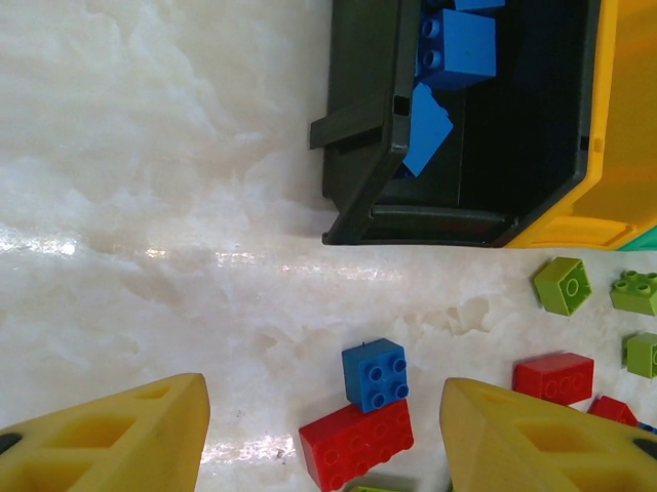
In an unaltered print of this photo, which half, left or right, should you tell a friend to check for the part of the black container @ [514, 153]? Right
Sorting detections by x ascending, would the lime brick @ [562, 284] come after or before an object sitting exactly at the image centre? After
The arm must reach the blue brick @ [375, 364], starting from the lime brick @ [562, 284]; which direction across the image is that, right or left? Left
